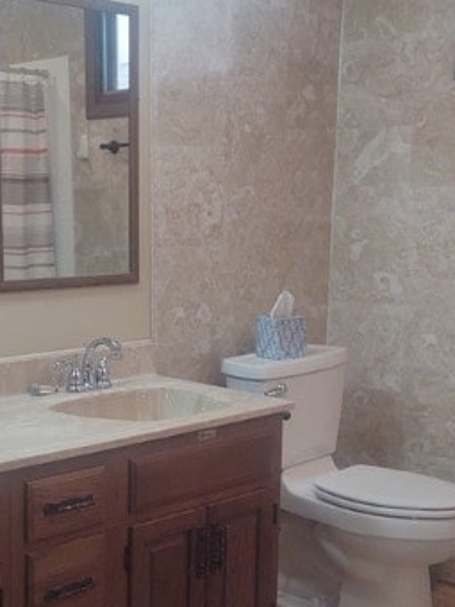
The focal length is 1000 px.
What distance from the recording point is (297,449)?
3258mm

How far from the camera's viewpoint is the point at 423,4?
3.56 meters

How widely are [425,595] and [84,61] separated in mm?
1907

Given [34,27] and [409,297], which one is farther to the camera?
[409,297]

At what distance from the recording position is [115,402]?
9.29 ft

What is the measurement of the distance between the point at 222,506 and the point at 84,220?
3.03 feet

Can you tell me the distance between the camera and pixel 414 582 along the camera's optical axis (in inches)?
121

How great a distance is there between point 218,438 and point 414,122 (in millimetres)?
1561

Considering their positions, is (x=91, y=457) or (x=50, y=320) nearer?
(x=91, y=457)

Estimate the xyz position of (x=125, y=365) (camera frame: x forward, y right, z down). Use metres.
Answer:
(3.04, -0.31, 0.19)

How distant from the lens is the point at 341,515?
9.94ft

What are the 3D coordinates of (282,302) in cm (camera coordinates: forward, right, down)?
(329, 18, 0)

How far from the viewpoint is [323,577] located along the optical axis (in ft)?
11.0

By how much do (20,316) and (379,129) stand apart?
1.60m

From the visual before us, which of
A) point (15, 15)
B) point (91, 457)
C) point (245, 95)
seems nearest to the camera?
point (91, 457)

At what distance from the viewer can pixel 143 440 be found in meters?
2.38

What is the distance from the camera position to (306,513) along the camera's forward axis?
313 centimetres

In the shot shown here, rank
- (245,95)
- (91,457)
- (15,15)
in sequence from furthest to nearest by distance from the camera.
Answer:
(245,95)
(15,15)
(91,457)

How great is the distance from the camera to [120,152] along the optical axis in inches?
118

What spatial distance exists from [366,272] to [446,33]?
2.81 ft

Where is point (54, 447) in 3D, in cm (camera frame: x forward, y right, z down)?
(221, -39, 32)

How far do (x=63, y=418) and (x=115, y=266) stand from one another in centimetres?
65
